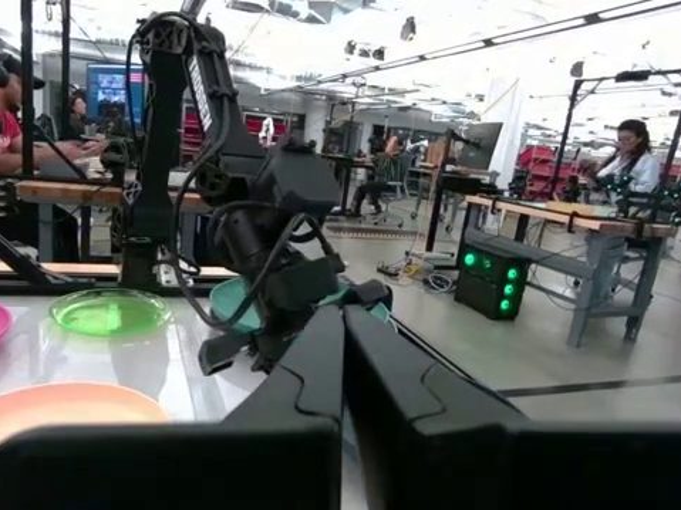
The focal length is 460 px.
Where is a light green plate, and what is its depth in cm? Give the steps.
Location: (95, 311)
Opposite edges: (50, 315), (166, 309)
Size in the image = √((166 − 50)² + (315 − 309)²) = 116 px
True size ≈ 15.2 cm
Distance from the camera = focal length × true size / size in the image = 460 × 15.2 / 116 = 60.3 cm
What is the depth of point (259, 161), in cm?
47.6
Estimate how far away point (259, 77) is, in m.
5.438
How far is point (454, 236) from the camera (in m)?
5.242
